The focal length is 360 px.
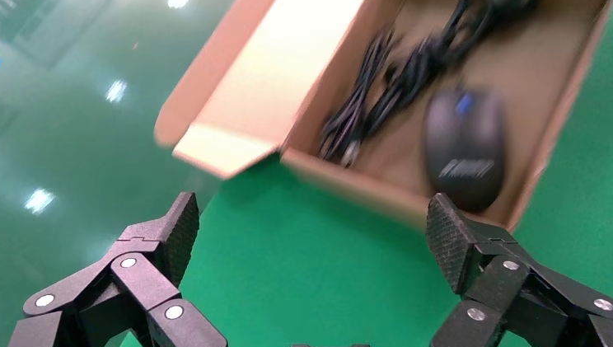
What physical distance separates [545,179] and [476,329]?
0.248m

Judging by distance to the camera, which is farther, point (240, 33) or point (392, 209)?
point (240, 33)

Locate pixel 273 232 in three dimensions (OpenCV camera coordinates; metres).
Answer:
(-0.030, 0.053, 0.324)

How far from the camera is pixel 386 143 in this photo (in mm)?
329

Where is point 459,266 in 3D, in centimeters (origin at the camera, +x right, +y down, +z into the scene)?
(5.3, 3.2, 12.5)

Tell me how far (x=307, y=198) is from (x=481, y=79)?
18.7 centimetres

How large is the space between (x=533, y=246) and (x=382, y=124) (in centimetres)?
15.2

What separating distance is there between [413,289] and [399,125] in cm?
14.4

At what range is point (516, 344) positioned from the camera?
24.6 centimetres

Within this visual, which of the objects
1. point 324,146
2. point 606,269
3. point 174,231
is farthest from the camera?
point 324,146

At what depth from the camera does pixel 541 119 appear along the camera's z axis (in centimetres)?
29.5

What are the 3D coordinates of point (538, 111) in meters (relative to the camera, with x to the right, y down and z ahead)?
(0.187, -0.050, 0.299)

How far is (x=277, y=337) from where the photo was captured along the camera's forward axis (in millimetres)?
286

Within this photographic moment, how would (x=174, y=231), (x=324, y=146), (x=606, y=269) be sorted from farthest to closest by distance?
(x=324, y=146) → (x=606, y=269) → (x=174, y=231)

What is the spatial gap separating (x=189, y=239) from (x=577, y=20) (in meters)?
0.363

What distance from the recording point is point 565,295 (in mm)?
96

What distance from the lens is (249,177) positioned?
35.6 cm

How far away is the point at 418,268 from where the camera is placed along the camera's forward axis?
0.276m

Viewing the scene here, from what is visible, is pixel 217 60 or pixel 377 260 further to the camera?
pixel 217 60

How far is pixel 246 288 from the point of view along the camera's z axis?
12.28 inches

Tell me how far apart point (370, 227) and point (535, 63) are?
0.199 metres

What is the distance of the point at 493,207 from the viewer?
0.284m

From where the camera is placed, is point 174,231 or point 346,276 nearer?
point 174,231
